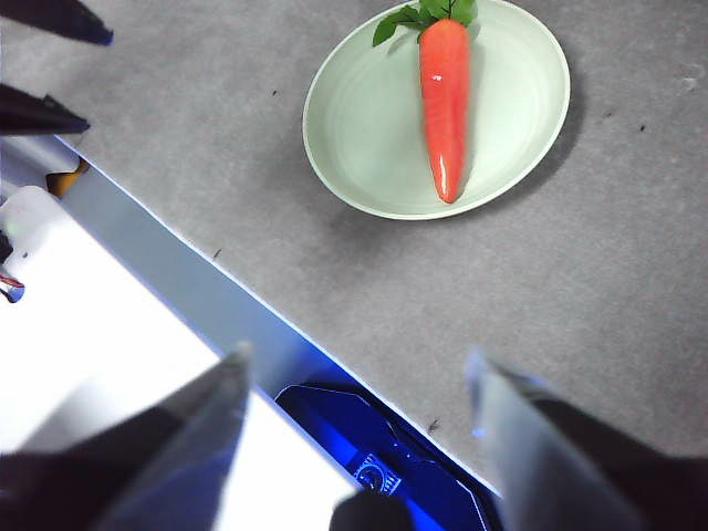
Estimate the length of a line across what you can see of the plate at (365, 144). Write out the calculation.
True size ≈ 19.6 cm
Edge pixels: (304, 118), (569, 103)
Size in pixels = √((569 - 304)² + (118 - 103)²) = 265 px
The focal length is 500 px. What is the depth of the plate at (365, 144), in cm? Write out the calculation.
Distance = focal length × true size / size in pixels = 500 × 19.6 / 265 = 37.0 cm
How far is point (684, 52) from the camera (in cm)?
35.3
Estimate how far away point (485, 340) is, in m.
0.32
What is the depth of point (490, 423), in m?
0.12
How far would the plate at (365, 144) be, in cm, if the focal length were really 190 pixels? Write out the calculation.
Distance = focal length × true size / size in pixels = 190 × 19.6 / 265 = 14.1 cm
